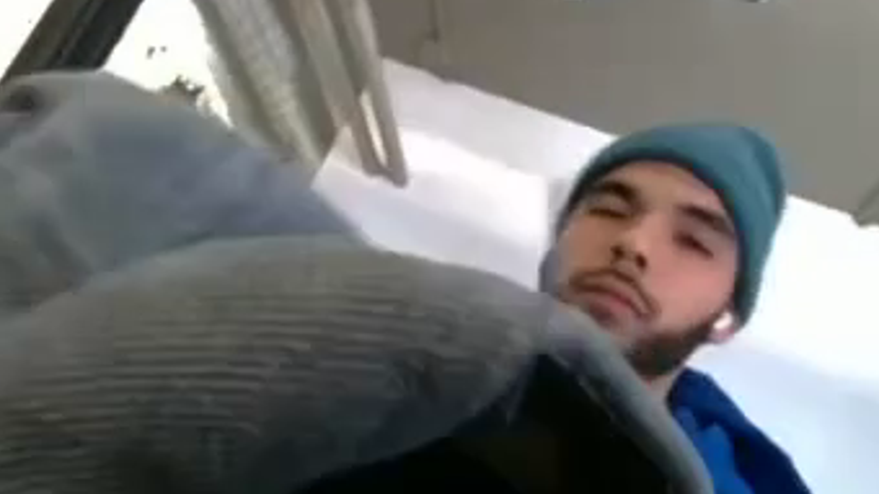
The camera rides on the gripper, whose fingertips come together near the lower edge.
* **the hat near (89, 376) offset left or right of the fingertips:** Left: 3.2 centimeters
